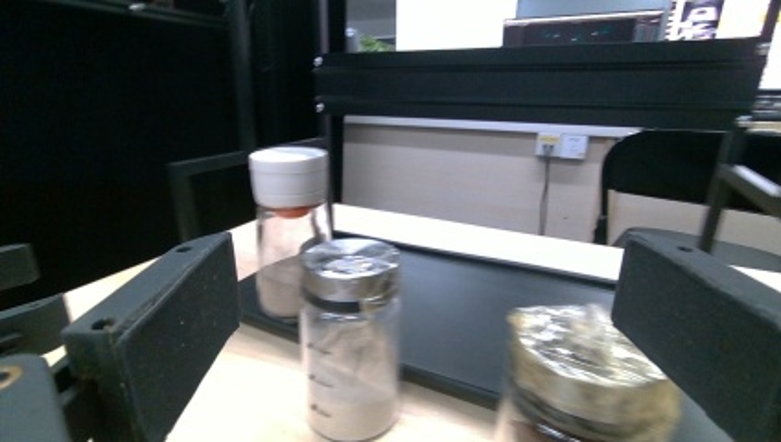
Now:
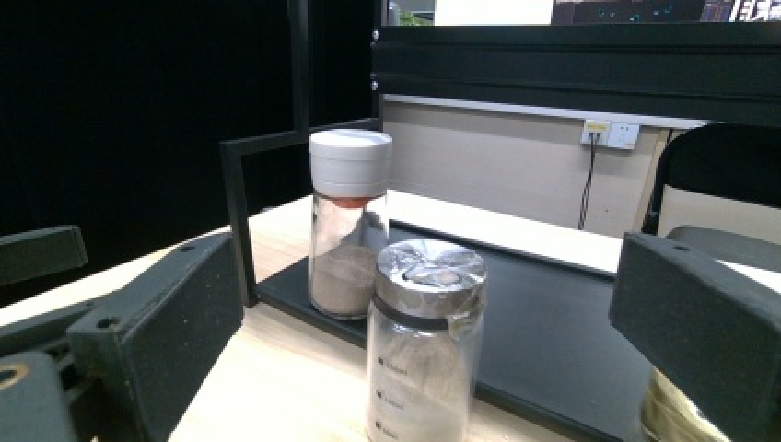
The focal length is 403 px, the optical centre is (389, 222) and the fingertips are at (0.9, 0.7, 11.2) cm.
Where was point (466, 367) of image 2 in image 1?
[388, 346]
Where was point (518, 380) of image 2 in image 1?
[450, 363]
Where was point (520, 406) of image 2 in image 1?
[447, 384]
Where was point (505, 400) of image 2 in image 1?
[435, 381]
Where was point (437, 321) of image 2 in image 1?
[353, 304]
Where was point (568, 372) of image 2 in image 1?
[499, 353]
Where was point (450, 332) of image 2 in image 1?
[365, 313]
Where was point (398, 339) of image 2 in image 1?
[333, 331]
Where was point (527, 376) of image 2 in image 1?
[459, 359]
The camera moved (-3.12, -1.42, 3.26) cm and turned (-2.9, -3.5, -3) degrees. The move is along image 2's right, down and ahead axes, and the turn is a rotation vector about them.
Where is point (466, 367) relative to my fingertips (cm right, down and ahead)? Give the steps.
Match in image 1: (388, 346)
Lens distortion: small
Corrected for the turn = (388, 346) rotated by (2.9, 3.5, 3) degrees = (407, 325)
Parallax in x = 407 - 466 = -59 px
Pixels from centre = 407 - 389 = 18 px
Depth = (focal length * move right - pixels from centre * move ahead) / parallax = (403 * (-3.12) - 18 * 3.26) / (-59) = (-1257.36 - 58.68) / (-59) = -1316.04 / (-59) = 22.3 cm
Right of the camera = (x - centre x) * depth / focal length = (466 - 389) * 22.3 / 403 = 4.3 cm
Down from the camera = (y - centre y) * depth / focal length = (367 - 222) * 22.3 / 403 = 8.0 cm
From the fingertips = (right, down, depth) - fingertips = (4.3, 8.0, 22.3) - (0.9, 0.7, 11.2) = (3.4, 7.3, 11.1) cm
Would the fingertips close on that exact spot? no
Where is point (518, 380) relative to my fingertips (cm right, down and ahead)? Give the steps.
Match in image 1: (450, 363)
Lens distortion: small
Corrected for the turn = (450, 363) rotated by (2.9, 3.5, 3) degrees = (467, 345)
Parallax in x = 467 - 518 = -51 px
Pixels from centre = 467 - 389 = 78 px
Depth = (focal length * move right - pixels from centre * move ahead) / parallax = (403 * (-3.12) - 78 * 3.26) / (-51) = (-1257.36 - 254.28) / (-51) = -1511.64 / (-51) = 29.6 cm
Right of the camera = (x - centre x) * depth / focal length = (518 - 389) * 29.6 / 403 = 9.5 cm
Down from the camera = (y - centre y) * depth / focal length = (380 - 222) * 29.6 / 403 = 11.6 cm
From the fingertips = (right, down, depth) - fingertips = (9.5, 11.6, 29.6) - (0.9, 0.7, 11.2) = (8.6, 10.9, 18.4) cm
Would the fingertips close on that exact spot? no
